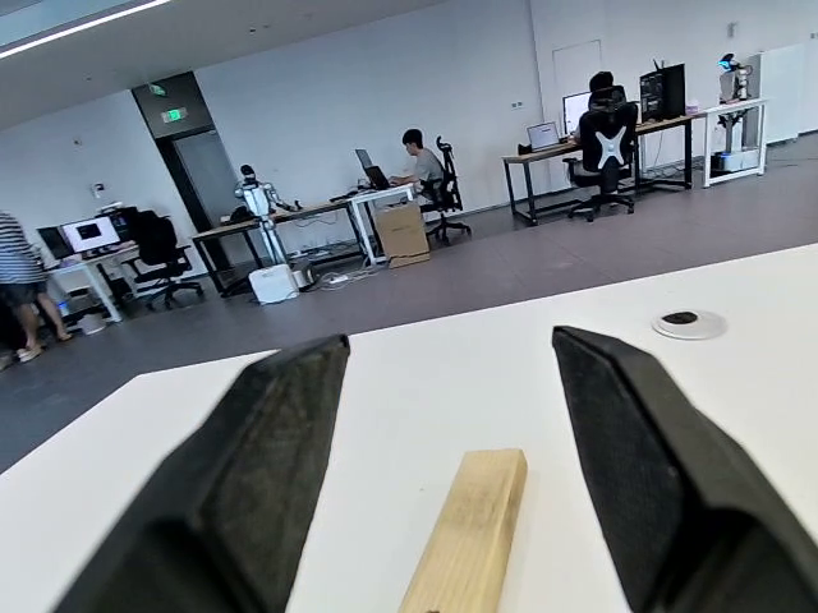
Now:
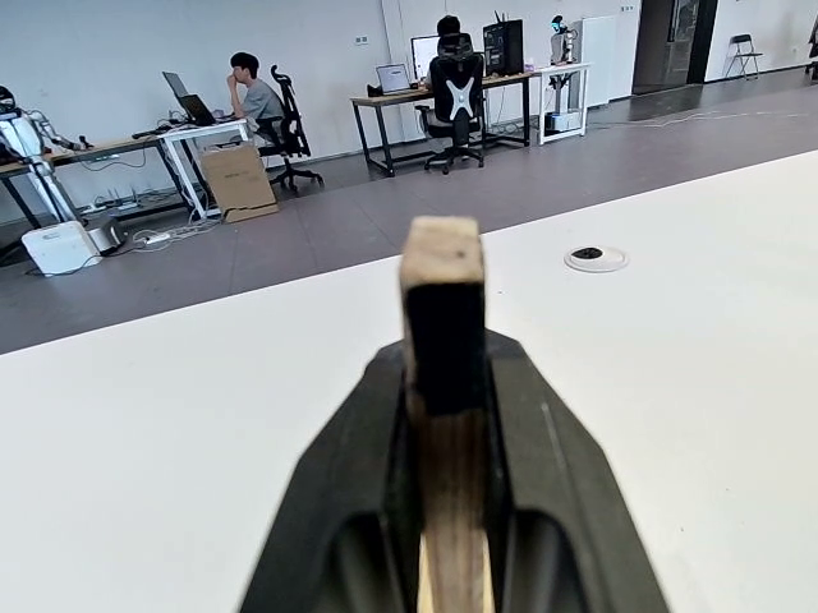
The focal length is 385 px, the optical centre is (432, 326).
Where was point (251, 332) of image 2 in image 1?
[368, 358]
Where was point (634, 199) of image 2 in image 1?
[767, 254]
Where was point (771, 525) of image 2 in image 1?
out of view
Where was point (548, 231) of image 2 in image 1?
[654, 286]
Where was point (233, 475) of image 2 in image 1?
hidden
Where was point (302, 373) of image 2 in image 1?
[394, 393]
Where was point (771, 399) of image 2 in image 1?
out of view
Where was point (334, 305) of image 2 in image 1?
[433, 343]
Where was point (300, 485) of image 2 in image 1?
on the gripper
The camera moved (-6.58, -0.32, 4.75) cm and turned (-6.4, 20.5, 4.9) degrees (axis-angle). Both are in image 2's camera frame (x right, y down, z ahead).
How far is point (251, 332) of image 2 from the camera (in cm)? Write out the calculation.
In image 1: (368, 358)
Lens distortion: small
Without the rotation = (368, 358) rotated by (6.4, -20.5, -4.9) degrees = (213, 328)
Parallax in x = 213 − 251 = -38 px
Pixels from centre = 213 − 432 = -219 px
Depth = (focal length × move right − pixels from centre × move ahead) ÷ parallax = (385 × (-6.58) − (-219) × 4.75) ÷ (-38) = (-2533.3 − (-1040.25)) ÷ (-38) = -1493.05 ÷ (-38) = 39.3 cm
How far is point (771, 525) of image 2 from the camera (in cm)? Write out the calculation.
In image 1: out of view, so can't triangulate
Estimated depth ≈ 17.6 cm
